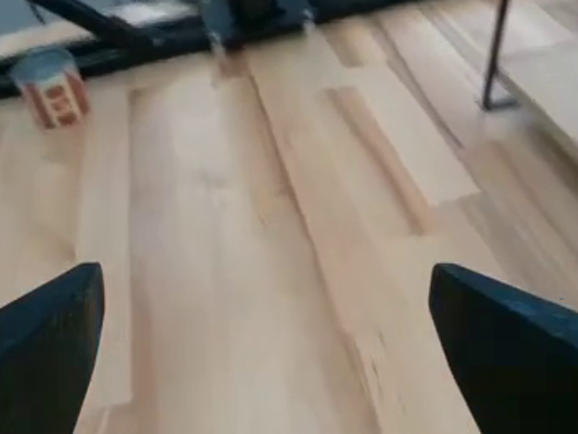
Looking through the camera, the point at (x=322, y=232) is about 41.3 centimeters away.
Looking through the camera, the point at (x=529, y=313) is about 8.6 centimeters away.
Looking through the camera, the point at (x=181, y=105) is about 54.8 centimeters away.
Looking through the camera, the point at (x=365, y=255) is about 39.5 centimeters away.
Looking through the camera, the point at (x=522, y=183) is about 43.1 centimeters away.
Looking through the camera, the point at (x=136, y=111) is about 54.6 centimeters away.
